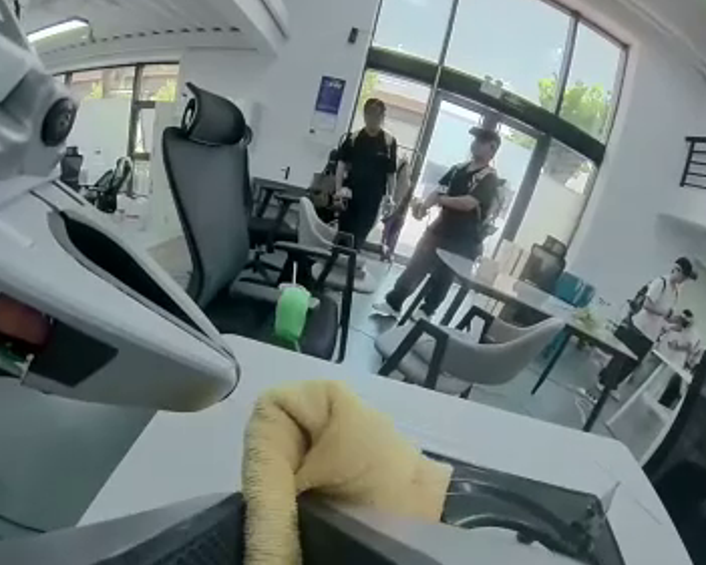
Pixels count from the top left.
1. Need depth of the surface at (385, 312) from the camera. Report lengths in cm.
263.3
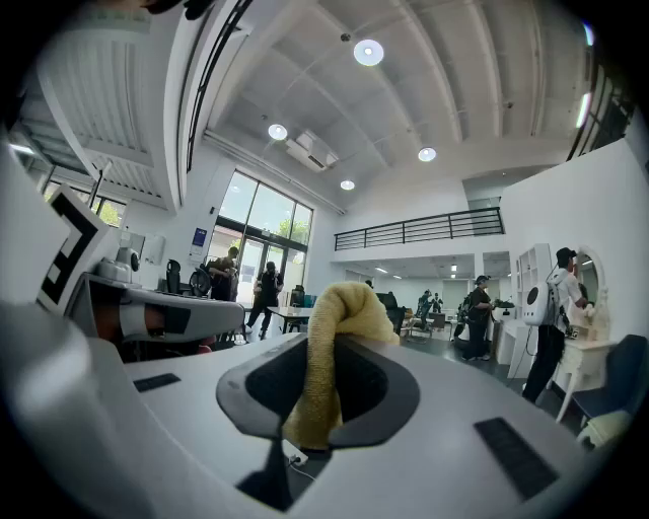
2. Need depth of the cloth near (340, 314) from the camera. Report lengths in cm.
10.1
